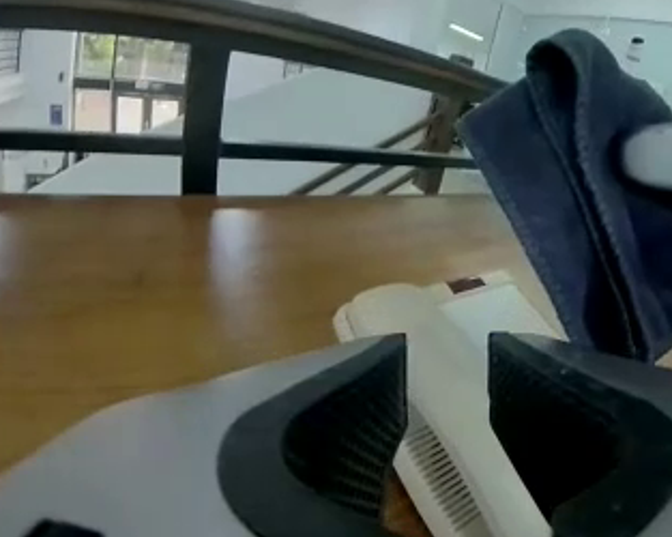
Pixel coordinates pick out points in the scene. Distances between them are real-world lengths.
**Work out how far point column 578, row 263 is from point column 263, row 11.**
around 55.6 centimetres

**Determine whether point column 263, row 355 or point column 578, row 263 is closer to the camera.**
point column 578, row 263

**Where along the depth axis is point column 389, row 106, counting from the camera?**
around 235.4 centimetres

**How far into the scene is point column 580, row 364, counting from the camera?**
around 6.5 centimetres

